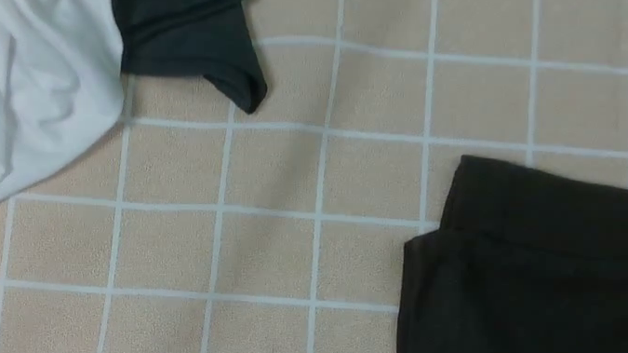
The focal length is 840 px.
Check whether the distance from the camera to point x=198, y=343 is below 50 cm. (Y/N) Y
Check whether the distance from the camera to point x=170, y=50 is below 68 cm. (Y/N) Y
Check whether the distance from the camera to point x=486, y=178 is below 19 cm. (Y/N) N
